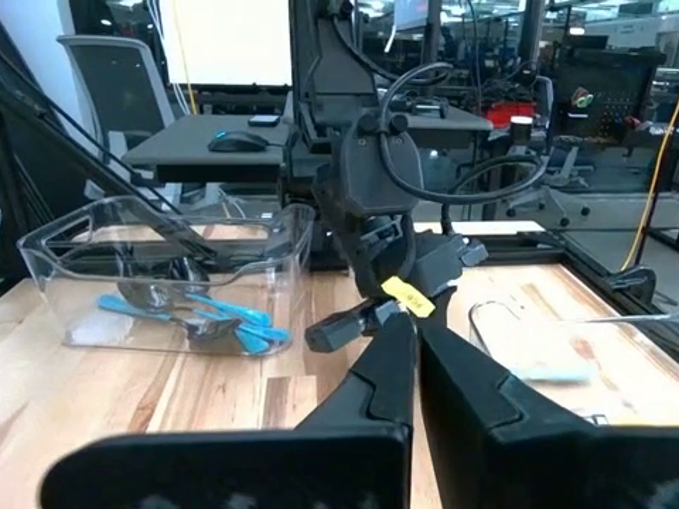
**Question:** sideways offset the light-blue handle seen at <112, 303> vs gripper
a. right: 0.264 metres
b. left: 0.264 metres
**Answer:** b

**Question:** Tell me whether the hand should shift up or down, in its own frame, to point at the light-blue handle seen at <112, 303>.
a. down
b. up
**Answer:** a

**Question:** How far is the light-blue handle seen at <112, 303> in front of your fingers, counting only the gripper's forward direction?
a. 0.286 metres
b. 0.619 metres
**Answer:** a

